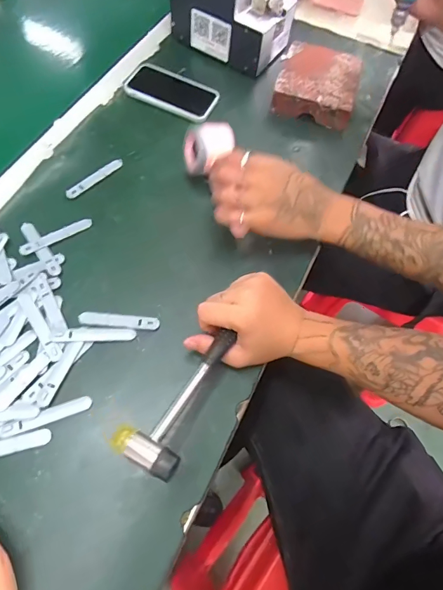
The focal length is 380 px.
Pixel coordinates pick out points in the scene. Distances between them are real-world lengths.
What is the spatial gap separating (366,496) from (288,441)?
112 millimetres

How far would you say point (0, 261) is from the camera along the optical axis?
476mm

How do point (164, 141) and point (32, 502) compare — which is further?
point (164, 141)

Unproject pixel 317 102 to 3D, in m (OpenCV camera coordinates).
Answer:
(0.150, -0.303, 0.601)

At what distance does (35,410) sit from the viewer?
40.7 centimetres

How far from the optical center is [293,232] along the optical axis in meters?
0.460

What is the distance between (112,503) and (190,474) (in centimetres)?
8.0

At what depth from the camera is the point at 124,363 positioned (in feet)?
1.455

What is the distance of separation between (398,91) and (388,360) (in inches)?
40.27

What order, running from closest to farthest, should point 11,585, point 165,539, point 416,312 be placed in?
point 11,585
point 165,539
point 416,312

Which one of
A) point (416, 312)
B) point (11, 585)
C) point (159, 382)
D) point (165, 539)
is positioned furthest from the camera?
point (416, 312)

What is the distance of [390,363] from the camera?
38.6 centimetres

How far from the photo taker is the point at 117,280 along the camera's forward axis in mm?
487

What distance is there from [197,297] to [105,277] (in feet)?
0.390

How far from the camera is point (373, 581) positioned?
393mm

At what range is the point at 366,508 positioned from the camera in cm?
44.2

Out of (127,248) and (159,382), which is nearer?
(159,382)

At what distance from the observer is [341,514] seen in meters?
0.454

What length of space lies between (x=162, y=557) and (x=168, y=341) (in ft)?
0.710

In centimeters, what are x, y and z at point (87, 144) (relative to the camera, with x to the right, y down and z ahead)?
(-19.7, -22.1, 56.4)

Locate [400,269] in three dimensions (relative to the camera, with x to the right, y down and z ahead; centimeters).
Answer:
(21.5, -3.0, 45.9)

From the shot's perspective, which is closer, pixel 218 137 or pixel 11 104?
pixel 218 137

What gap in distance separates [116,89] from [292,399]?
558 millimetres
